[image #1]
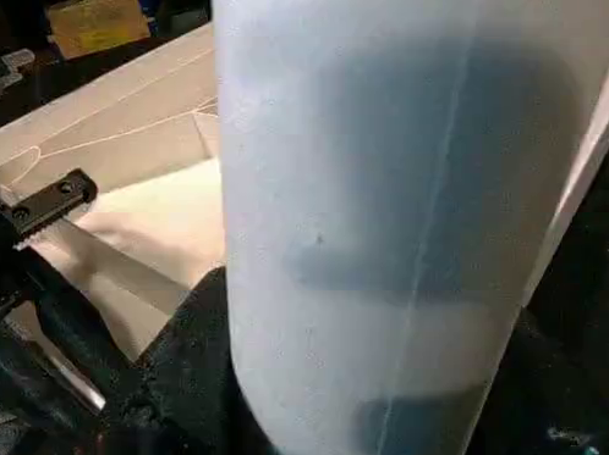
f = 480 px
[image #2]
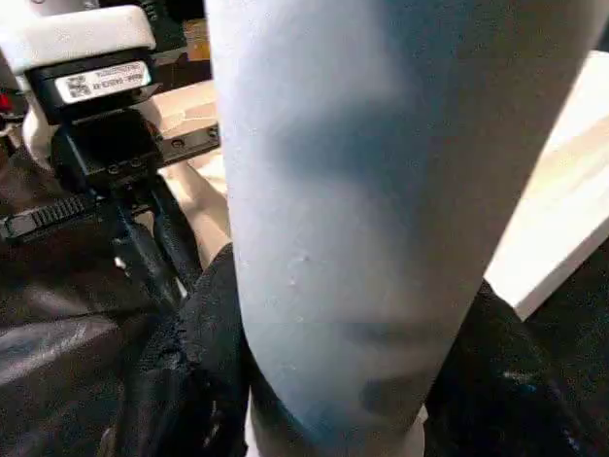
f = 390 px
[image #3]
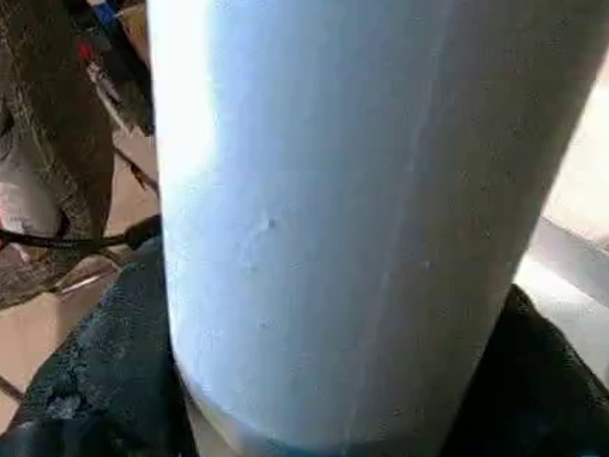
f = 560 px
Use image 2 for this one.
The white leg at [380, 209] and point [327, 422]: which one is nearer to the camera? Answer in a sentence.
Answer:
Of the white leg at [380, 209] and point [327, 422], the shallower in depth is the white leg at [380, 209].
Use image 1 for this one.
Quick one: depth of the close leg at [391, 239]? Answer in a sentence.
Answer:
The estimated depth of the close leg at [391, 239] from the camera is 5.0 cm.
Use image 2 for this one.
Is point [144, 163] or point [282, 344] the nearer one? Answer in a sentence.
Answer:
When point [144, 163] and point [282, 344] are compared by distance to the camera, the closer is point [282, 344].
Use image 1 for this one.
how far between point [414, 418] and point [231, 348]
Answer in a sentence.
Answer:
The Euclidean distance from point [414, 418] to point [231, 348] measures 2.8 cm.
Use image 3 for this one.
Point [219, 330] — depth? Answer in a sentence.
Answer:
The scene depth at point [219, 330] is 6.1 cm.
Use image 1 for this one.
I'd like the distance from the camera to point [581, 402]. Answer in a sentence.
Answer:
Point [581, 402] has a depth from the camera of 6.4 cm.
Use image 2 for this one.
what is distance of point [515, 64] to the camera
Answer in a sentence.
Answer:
Seen from the camera, point [515, 64] lies at a depth of 3.9 cm.
